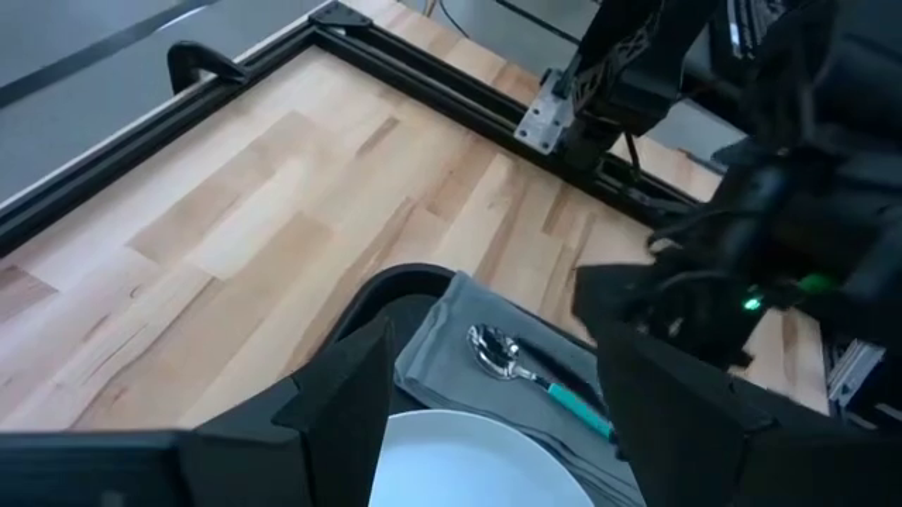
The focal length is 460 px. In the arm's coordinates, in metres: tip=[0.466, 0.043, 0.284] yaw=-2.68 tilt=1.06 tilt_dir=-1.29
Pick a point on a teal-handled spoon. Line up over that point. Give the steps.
Teal-handled spoon: at (496, 351)
Where the gripper would land: below the image
Offset right in the image: about 0.104 m
Offset up in the image: about 0.133 m
Image right, in the arm's axes = (cos(yaw), sin(yaw)) = (cos(-2.68), sin(-2.68)) = (-0.895, -0.445)
Image up, in the arm's axes = (-sin(yaw), cos(yaw)) = (0.445, -0.895)
Move = offset right * image right + offset up * image up = 0.104 * (-0.895, -0.445) + 0.133 * (0.445, -0.895) = (-0.034, -0.165) m
New position = tip + move = (0.466, 0.043) + (-0.034, -0.165) = (0.432, -0.122) m
Distance to move = sqrt((-0.034)^2 + (-0.165)^2) = 0.168 m
Lined up already (within 0.02 m)? 0.168 >= 0.02, so no
